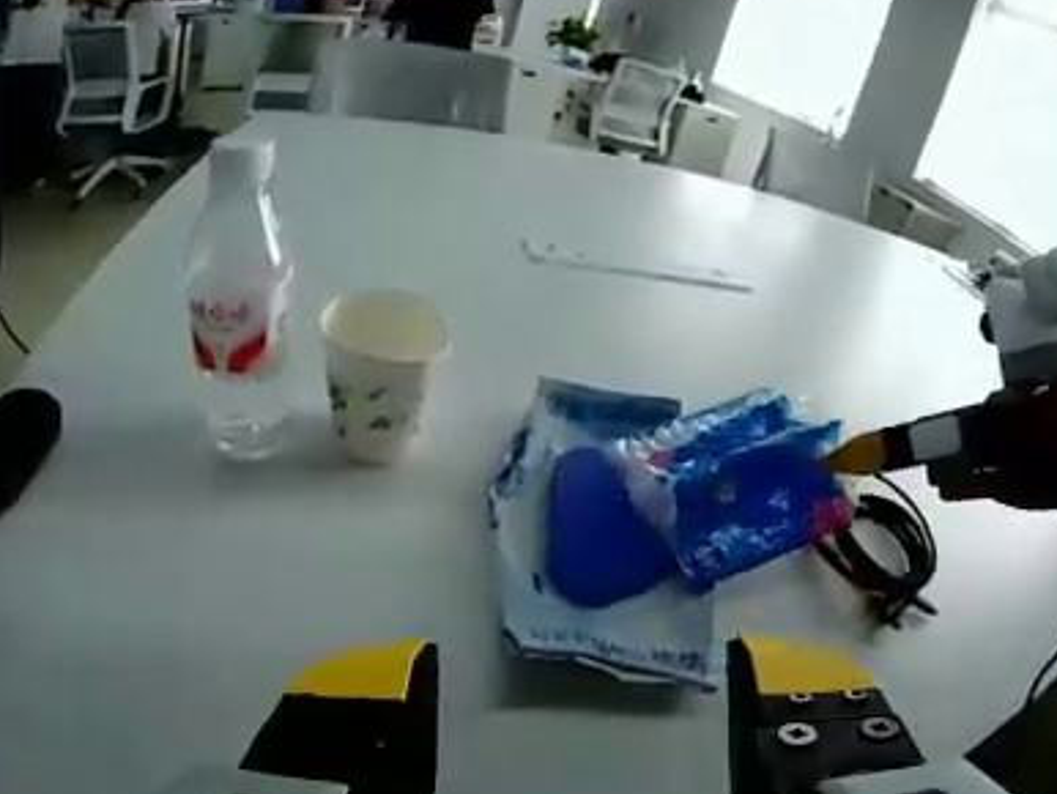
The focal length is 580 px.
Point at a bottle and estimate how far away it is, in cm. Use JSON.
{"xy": [242, 329], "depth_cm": 23.9}
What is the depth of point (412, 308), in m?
0.319
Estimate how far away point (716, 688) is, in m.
0.243
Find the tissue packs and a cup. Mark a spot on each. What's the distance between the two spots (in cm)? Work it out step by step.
Tissue packs: pixel (650, 507), depth ~ 32.0 cm
Cup: pixel (381, 370), depth ~ 27.3 cm
Gap across the image ~ 15.6 cm
Depth gap = 32.0 - 27.3 = 4.7 cm
Distance = sqrt(gap across the image**2 + depth gap**2) = sqrt(15.6**2 + 4.7**2) = 16.3 cm
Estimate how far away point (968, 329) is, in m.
0.938
